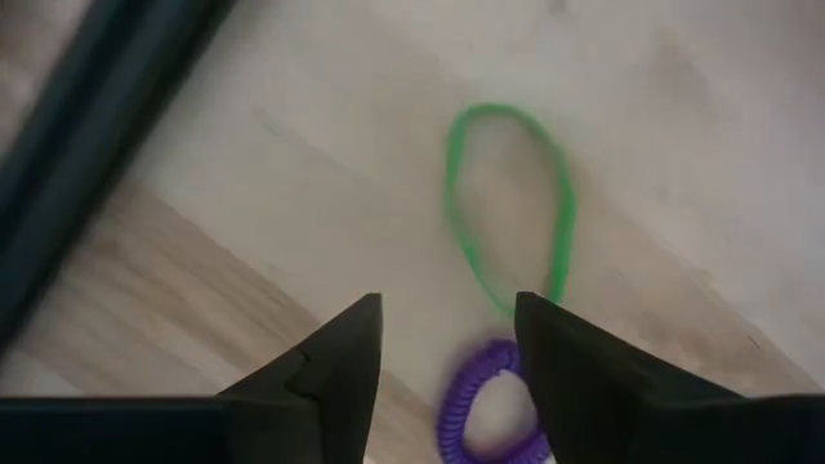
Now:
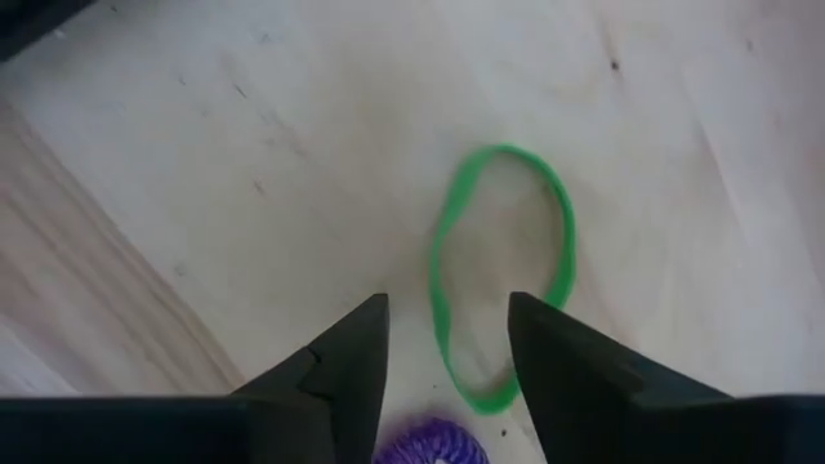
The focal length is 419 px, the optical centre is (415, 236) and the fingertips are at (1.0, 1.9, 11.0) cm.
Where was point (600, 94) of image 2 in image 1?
[551, 37]
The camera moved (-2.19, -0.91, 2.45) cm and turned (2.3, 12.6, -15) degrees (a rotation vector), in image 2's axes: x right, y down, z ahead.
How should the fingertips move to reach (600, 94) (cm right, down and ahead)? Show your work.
Same point in image 1: (551, 37)
Lens distortion: small
Without the rotation = (551, 37) rotated by (-2.3, -12.6, 15) degrees = (495, 95)
Shift in x = 495 - 600 = -105 px
Pixels from centre = 495 - 415 = 80 px
Depth = (focal length × move right - pixels from centre × move ahead) / shift = (419 × (-2.19) - 80 × 2.45) / (-105) = (-917.61 - 196) / (-105) = -1113.61 / (-105) = 10.6 cm
Right of the camera = (x - centre x) × depth / focal length = (600 - 415) × 10.6 / 419 = 4.7 cm
Down from the camera = (y - centre y) × depth / focal length = (94 - 236) × 10.6 / 419 = -3.6 cm
Offset = (right, down, depth) - fingertips = (4.7, -3.6, 10.6) - (1.0, 1.9, 11.0) = (3.7, -5.5, -0.4) cm
Between the fingers? no
